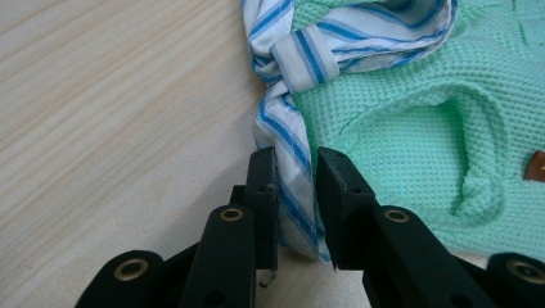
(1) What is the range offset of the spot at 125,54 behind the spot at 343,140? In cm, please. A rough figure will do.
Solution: 3 centimetres
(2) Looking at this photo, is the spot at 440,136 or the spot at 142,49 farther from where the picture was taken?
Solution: the spot at 142,49
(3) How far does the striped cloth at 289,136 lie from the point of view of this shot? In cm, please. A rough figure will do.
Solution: 9 centimetres
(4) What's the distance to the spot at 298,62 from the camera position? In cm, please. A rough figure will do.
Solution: 10 centimetres
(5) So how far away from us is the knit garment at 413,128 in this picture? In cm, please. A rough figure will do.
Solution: 11 centimetres
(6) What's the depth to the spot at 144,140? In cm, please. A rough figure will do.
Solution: 12 centimetres
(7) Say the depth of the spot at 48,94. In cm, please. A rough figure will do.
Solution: 12 centimetres
